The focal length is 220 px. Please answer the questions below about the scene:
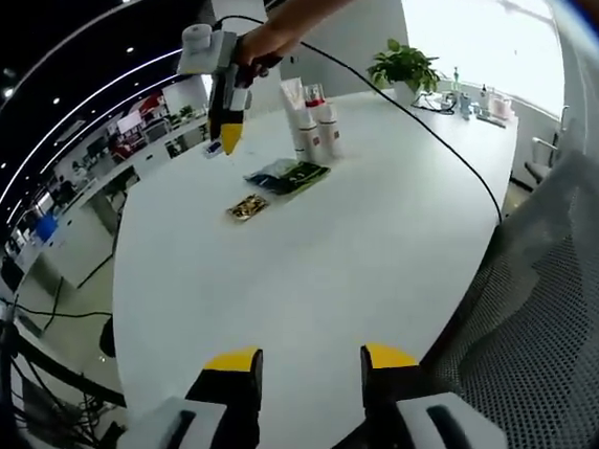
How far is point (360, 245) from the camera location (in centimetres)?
25.4

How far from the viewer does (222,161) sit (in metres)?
0.62

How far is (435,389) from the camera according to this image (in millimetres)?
54

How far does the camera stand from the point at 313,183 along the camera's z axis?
0.39 meters

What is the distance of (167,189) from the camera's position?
22.93 inches

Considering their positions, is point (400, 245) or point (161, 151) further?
point (161, 151)

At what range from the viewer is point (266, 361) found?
0.553ft

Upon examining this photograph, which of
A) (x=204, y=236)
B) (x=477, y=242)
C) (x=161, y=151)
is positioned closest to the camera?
(x=477, y=242)

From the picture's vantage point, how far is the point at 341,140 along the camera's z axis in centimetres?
54.4

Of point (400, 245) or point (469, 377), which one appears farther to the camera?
point (400, 245)

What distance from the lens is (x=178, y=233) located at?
0.37 meters

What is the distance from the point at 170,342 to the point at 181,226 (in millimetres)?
241

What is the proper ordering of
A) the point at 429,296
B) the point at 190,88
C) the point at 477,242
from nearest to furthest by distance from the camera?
the point at 429,296 → the point at 477,242 → the point at 190,88

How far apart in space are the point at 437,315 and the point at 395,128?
1.932ft

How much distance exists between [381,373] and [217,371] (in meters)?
0.07

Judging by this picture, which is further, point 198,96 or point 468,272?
point 198,96

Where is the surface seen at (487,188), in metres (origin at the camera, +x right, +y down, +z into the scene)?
(0.334, -0.076, 0.287)

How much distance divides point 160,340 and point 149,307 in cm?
6.7

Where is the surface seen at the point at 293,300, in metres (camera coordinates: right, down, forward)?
(-0.006, 0.077, 0.214)

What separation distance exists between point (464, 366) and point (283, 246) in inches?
9.63

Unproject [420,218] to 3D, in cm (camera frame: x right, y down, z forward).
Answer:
(16.3, -1.2, 26.7)

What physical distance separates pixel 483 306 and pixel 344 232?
19.0 cm

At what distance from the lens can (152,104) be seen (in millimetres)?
4131
